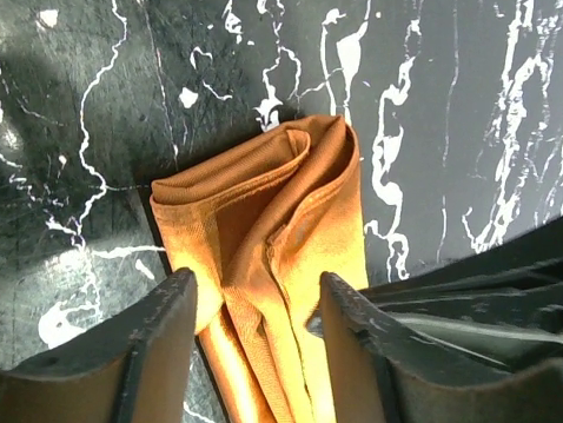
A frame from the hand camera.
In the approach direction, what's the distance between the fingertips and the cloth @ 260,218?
23 mm.
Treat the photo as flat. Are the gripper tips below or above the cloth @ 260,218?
Below.
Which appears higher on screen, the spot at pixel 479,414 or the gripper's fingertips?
The gripper's fingertips.
